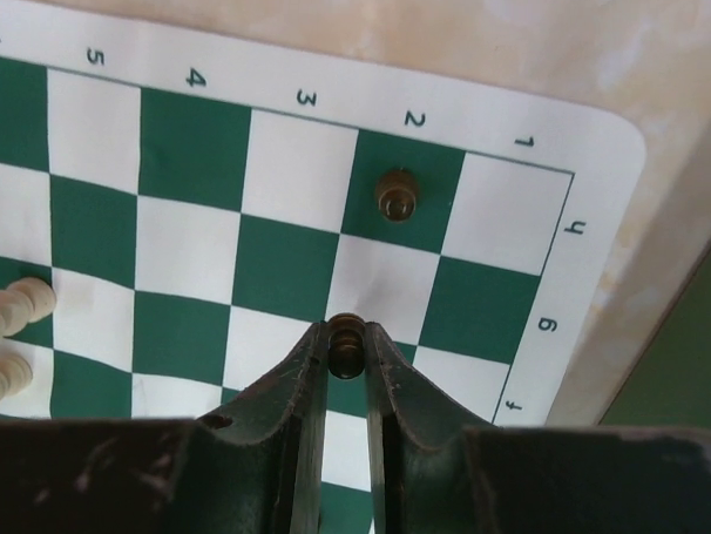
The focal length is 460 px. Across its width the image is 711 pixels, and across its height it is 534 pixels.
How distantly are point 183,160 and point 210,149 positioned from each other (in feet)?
0.036

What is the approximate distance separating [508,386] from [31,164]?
19.9cm

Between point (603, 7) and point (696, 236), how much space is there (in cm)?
8.3

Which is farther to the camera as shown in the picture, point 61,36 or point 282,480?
point 61,36

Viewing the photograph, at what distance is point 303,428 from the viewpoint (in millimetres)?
70

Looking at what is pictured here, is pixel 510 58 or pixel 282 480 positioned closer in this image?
pixel 282 480

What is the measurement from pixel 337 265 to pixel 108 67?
104 millimetres

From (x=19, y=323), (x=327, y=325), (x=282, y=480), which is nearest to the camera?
(x=282, y=480)

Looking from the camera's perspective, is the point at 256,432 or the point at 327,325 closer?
the point at 256,432

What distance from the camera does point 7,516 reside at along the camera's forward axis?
3.0cm

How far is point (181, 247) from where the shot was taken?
173mm

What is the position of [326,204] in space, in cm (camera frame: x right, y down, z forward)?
(-1.0, -2.2, 16.4)

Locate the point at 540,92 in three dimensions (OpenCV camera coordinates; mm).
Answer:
(60, -57, 148)

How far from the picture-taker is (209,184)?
6.50 inches

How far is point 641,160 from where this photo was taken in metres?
0.150

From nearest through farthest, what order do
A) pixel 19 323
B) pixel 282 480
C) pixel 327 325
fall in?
pixel 282 480 < pixel 327 325 < pixel 19 323

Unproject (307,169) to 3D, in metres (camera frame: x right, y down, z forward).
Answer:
(-0.017, -0.034, 0.161)

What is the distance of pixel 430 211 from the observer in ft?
0.530

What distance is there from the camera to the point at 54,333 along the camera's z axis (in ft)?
0.621

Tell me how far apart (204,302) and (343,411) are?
0.071 m

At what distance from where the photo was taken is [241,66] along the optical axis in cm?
15.3

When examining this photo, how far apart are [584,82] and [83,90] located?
16.9 cm

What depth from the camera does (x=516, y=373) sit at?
17.7cm
